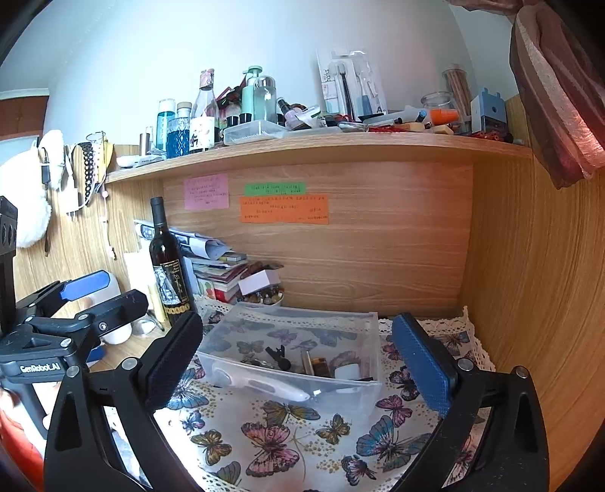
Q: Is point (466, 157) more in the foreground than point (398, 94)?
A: yep
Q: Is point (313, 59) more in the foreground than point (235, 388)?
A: nope
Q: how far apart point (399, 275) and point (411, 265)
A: distance from point (399, 275) to point (411, 265) is roughly 36 millimetres
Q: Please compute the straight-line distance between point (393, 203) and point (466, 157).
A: Measured in 3D, the distance from point (393, 203) to point (466, 157) is 189 millimetres.
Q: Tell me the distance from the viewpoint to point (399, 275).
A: Seen from the camera, point (399, 275) lies at a depth of 471 millimetres.
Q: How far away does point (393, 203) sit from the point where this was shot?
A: The distance between the lens and point (393, 203) is 435 millimetres.
